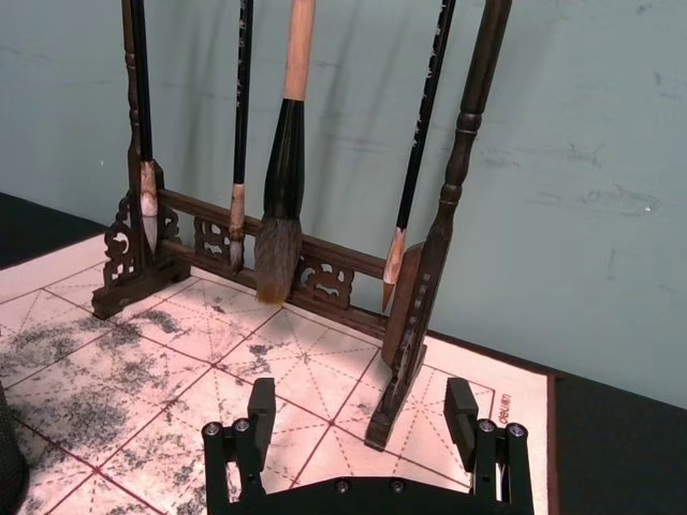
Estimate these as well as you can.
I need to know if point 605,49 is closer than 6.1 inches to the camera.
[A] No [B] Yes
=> [A] No
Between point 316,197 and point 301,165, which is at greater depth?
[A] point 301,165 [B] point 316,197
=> [B] point 316,197
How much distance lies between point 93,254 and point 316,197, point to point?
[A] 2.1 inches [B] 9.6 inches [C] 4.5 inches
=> [B] 9.6 inches
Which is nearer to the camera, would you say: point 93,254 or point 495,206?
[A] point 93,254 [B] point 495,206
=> [B] point 495,206
